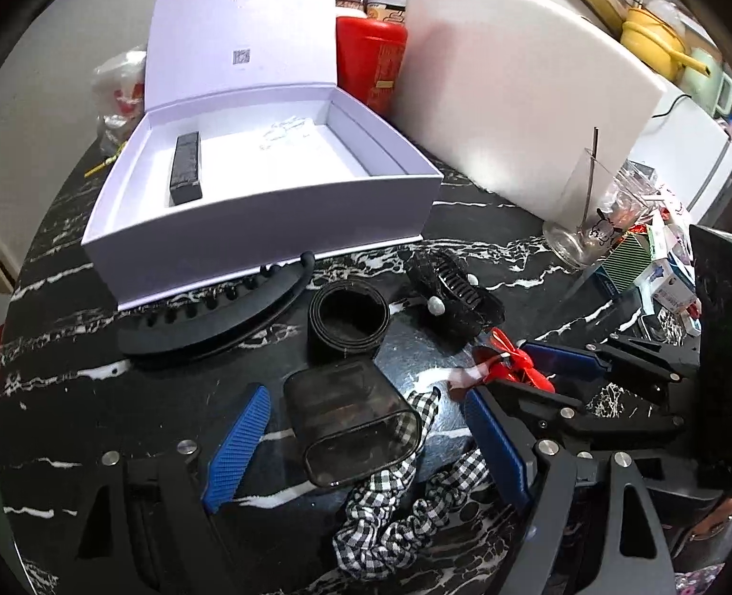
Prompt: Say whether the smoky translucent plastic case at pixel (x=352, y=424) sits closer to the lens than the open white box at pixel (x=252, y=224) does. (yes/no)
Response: Yes.

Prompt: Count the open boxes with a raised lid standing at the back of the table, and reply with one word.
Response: One

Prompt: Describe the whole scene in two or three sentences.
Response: A dark marbled tabletop holds a few small items, including black hair clips, a smoky translucent case, a black ring-shaped object and a checkered fabric piece. An open pale box stands behind them, with assorted clutter around the edges of the table. Parts of a black gripper with blue pads reach in from the bottom and right.

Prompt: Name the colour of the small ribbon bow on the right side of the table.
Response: Bright red

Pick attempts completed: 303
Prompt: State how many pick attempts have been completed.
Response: 303 pick attempts

